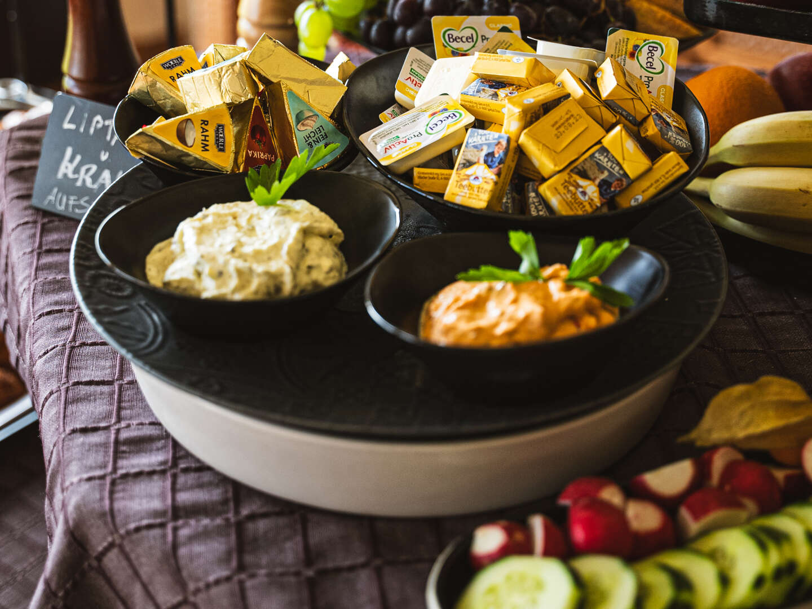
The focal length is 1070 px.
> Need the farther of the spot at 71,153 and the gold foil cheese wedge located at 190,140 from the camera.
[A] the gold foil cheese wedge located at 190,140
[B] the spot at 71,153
B
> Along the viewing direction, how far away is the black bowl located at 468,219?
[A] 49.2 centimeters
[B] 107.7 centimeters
A
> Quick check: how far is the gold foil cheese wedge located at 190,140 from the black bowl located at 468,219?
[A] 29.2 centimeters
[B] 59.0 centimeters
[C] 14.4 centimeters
C
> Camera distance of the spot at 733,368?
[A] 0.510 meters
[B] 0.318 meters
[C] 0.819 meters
A
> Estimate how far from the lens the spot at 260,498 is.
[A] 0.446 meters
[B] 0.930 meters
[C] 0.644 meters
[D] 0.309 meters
A
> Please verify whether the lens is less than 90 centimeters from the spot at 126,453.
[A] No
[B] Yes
B
